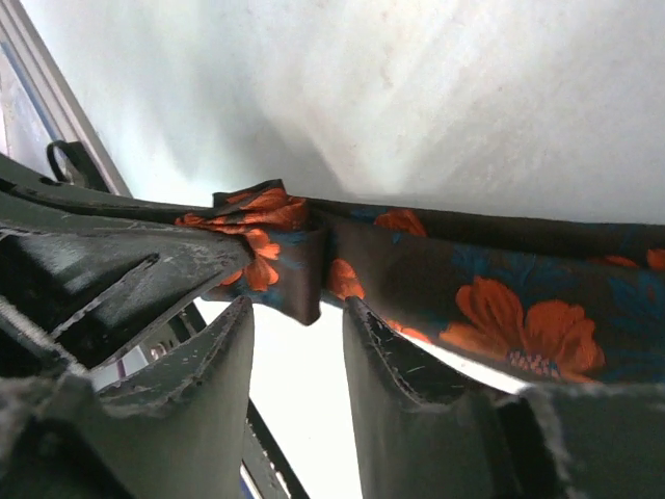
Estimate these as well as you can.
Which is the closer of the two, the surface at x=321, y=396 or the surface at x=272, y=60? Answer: The surface at x=272, y=60
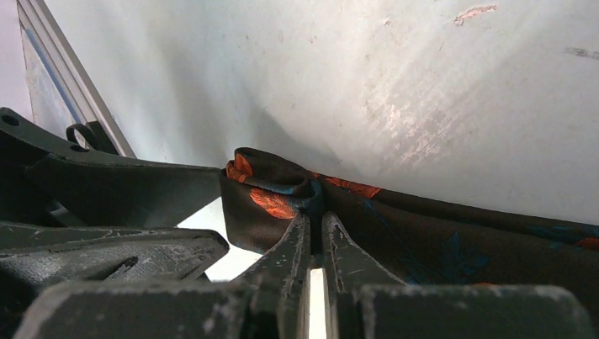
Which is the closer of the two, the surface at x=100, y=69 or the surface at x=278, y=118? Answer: The surface at x=278, y=118
